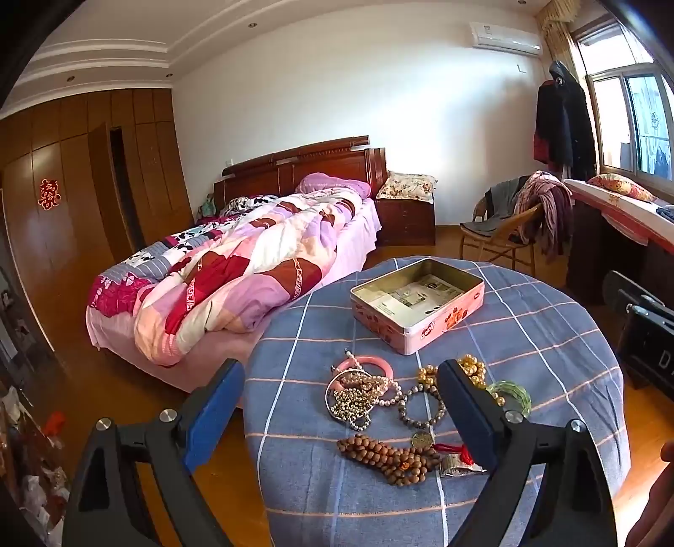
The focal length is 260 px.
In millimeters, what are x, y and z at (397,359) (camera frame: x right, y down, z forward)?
(81, 97, 350)

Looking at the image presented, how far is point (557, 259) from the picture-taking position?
1.638m

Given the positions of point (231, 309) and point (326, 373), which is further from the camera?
point (231, 309)

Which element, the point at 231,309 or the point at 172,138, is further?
the point at 172,138

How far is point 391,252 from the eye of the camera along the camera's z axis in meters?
2.282

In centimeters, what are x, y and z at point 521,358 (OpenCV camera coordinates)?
(25.6, 9.6, 29.1)

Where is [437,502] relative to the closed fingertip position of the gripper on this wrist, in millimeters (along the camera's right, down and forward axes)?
(87, 154, 29)

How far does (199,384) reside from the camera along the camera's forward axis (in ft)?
2.792

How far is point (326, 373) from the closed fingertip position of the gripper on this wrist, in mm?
228

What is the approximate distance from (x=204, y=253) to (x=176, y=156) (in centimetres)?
309.8

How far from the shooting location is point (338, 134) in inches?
93.20

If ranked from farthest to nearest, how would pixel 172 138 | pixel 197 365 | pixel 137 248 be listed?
pixel 172 138 → pixel 137 248 → pixel 197 365

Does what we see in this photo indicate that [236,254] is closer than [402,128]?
Yes

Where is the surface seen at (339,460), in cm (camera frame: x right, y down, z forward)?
(-0.1, 16.9, 21.7)

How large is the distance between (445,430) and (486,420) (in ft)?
0.696

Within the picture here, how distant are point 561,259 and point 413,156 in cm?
173.4

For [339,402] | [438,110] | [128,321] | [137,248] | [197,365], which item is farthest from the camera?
[137,248]

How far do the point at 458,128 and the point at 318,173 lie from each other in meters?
1.497

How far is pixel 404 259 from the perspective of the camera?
0.620m

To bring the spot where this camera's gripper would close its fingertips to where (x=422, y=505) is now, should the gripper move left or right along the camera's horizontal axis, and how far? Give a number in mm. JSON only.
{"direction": "right", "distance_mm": 73}

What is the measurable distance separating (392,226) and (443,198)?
68.8 cm

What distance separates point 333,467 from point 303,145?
2917mm

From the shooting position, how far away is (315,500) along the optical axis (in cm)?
17.8

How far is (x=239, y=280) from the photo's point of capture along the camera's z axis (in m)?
0.771

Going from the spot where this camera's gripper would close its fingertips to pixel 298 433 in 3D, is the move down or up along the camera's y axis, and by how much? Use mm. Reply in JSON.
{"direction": "down", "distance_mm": 124}

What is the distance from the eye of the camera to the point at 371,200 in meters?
2.248

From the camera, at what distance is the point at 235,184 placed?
2.723 metres
